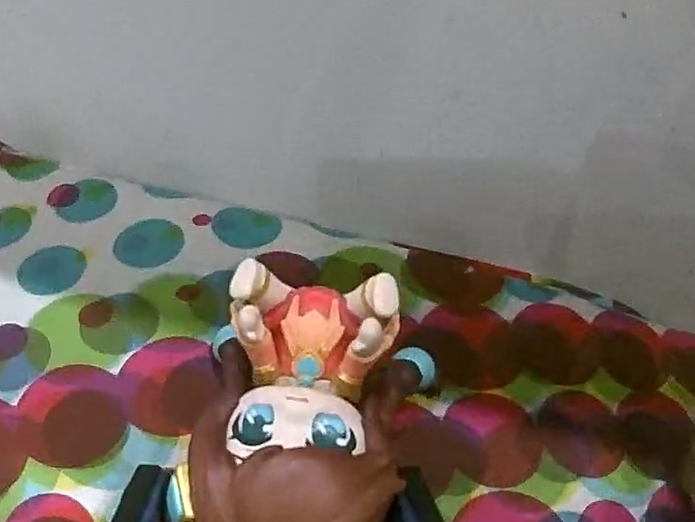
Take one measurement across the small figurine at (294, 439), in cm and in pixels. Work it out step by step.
Real size ≈ 4.1 cm
Edge pixels: (203, 412), (396, 470)
Size in pixels = sqrt((396 - 203)^2 + (470 - 412)^2) = 202 px
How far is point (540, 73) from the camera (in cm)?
14.4
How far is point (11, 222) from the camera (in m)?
0.201
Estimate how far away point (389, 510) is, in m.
0.113
